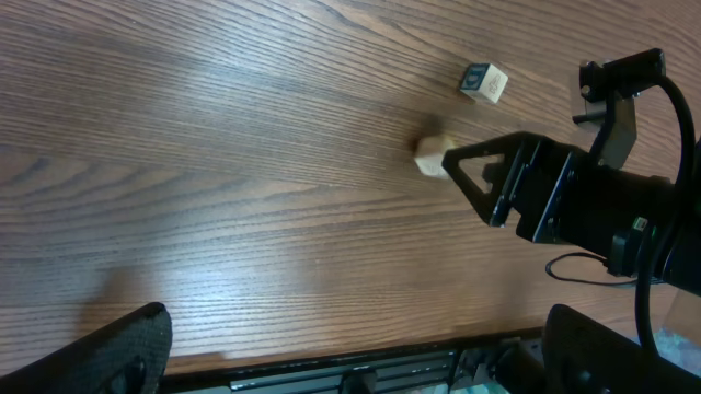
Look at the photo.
[request] How far apart are the jaw tips and the block at (485, 80)? No need to be exact. Say it as you would aloud.
[reply] thirty-three centimetres
